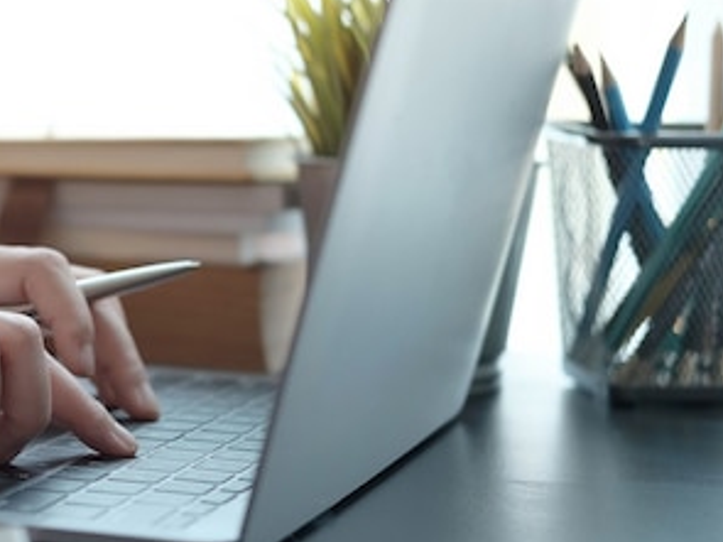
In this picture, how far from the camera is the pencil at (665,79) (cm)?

About 119 cm

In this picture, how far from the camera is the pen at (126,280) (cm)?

About 112 cm

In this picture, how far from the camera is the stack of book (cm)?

About 138 cm

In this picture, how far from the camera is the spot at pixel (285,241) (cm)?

About 137 cm

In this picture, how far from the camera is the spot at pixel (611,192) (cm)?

About 120 cm

